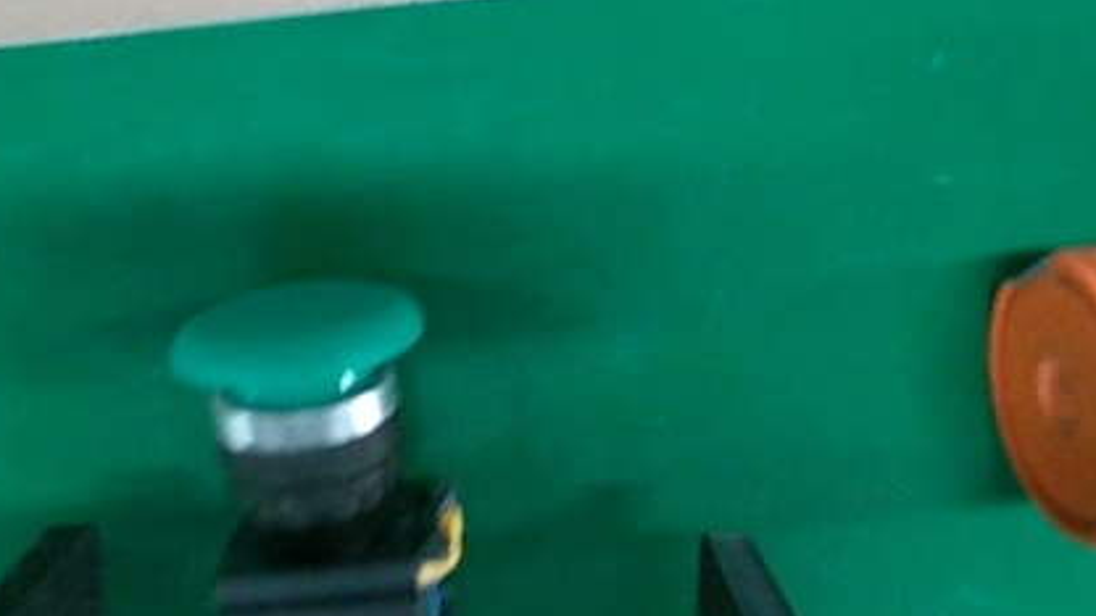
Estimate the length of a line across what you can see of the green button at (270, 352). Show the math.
Real span ≈ 3.8 cm
Edges: (171, 375), (423, 317)
Span in the image = √((423 − 171)² + (375 − 317)²) = 259 px
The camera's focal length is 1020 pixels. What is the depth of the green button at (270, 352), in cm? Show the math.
Depth = focal length × real span ÷ span in the image = 1020 × 3.8 ÷ 259 = 15.0 cm
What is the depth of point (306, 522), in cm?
14.6
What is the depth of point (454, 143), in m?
0.167
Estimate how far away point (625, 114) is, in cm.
16.7
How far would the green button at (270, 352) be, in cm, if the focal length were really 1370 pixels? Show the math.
Depth = focal length × real span ÷ span in the image = 1370 × 3.8 ÷ 259 = 20.1 cm
